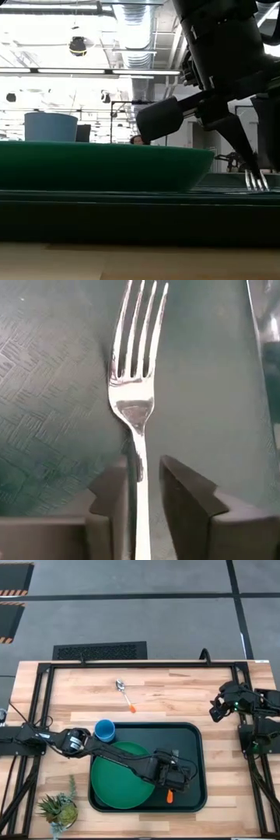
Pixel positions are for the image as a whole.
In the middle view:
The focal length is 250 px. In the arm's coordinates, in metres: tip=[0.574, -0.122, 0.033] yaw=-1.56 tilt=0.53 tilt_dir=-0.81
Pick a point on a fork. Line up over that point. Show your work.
Fork: at (136, 381)
Going straight down, the gripper lands at: (118, 458)
Offset right in the image ≈ 0.007 m
Offset up in the image ≈ 0.041 m
Image right, in the arm's axes = (cos(yaw), sin(yaw)) = (cos(-1.56), sin(-1.56)) = (0.011, -1.000)
Image up, in the arm's axes = (-sin(yaw), cos(yaw)) = (1.000, 0.011)
Move = offset right · image right + offset up · image up = 0.007 · (0.011, -1.000) + 0.041 · (1.000, 0.011) = (0.041, -0.007) m
Goal = tip + move = (0.574, -0.122) + (0.041, -0.007) = (0.615, -0.129) m
Length of the move = √(0.041² + (-0.007)²) = 0.042 m
Lined up before moving (within 0.02 m)? 0.042 ≥ 0.02, so no
